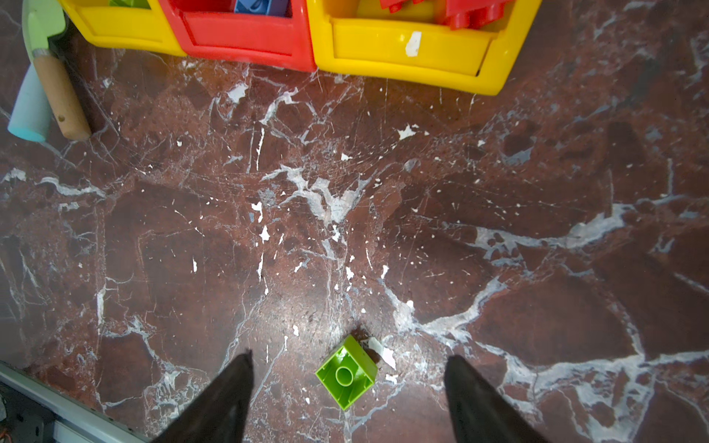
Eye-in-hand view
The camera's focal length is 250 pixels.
Camera-to-surface at [87, 117] range? A rough figure will do.
28 cm from the camera.
What's the range from the camera to the surface at [407, 268]? A rough figure will do.
Estimated at 19 cm.
Which is further into the scene, the surface at [564, 32] or the surface at [518, 16]?
The surface at [564, 32], I'd say.
Measured from the camera, is the surface at [639, 314] farther than the surface at [240, 422]? Return a boolean.
True
Need depth of the surface at [338, 340] from the camera. A rough figure will do.
Maybe 20 cm.
